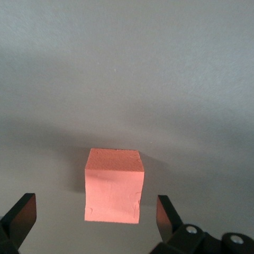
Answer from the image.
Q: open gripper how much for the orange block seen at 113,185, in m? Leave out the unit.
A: 0.06
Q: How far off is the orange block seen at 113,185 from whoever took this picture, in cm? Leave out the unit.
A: 21
